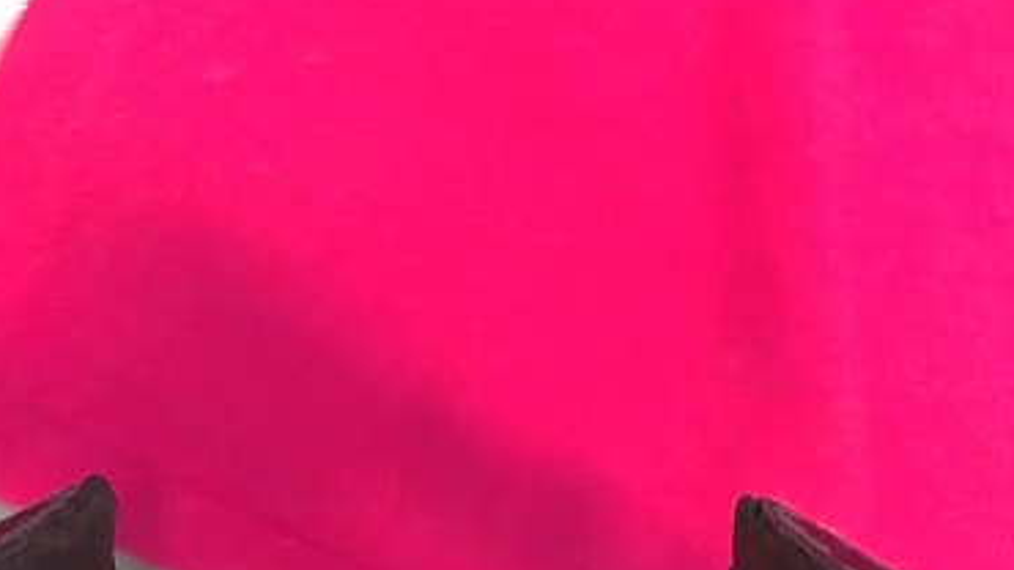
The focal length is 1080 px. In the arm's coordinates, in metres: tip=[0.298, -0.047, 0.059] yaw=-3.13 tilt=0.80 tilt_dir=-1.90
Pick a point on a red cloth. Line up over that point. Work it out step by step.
Red cloth: at (524, 141)
Going straight down, the gripper lands at: (342, 450)
Offset right in the image ≈ 0.034 m
Offset up in the image ≈ 0.056 m
Image right, in the arm's axes = (cos(yaw), sin(yaw)) = (cos(-3.13), sin(-3.13)) = (-1.000, -0.012)
Image up, in the arm's axes = (-sin(yaw), cos(yaw)) = (0.012, -1.000)
Move = offset right × image right + offset up × image up = 0.034 × (-1.000, -0.012) + 0.056 × (0.012, -1.000) = (-0.033, -0.056) m
New position = tip + move = (0.298, -0.047) + (-0.033, -0.056) = (0.265, -0.103) m
Distance to move = √((-0.033)² + (-0.056)²) = 0.065 m
Lined up to begin with (within 0.02 m)? 0.065 ≥ 0.02, so no
